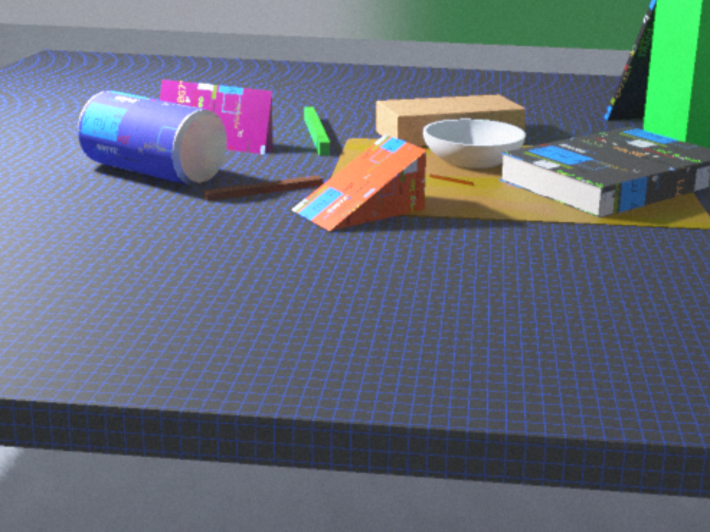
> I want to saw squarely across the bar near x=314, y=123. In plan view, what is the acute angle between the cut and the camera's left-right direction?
9 degrees
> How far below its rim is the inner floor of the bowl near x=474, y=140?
1 inch
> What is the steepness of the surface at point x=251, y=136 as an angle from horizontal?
71 degrees
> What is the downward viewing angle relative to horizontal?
23 degrees
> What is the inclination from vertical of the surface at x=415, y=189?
0 degrees
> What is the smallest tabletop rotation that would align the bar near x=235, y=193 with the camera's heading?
64 degrees
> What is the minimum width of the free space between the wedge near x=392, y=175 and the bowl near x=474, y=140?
3 inches
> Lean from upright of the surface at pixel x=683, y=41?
0 degrees
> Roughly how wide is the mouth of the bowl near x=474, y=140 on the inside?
4 inches
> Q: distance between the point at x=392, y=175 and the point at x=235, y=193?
5 inches
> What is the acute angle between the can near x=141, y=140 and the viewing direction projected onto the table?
56 degrees
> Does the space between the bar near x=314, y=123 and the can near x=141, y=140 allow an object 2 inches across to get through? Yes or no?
Yes
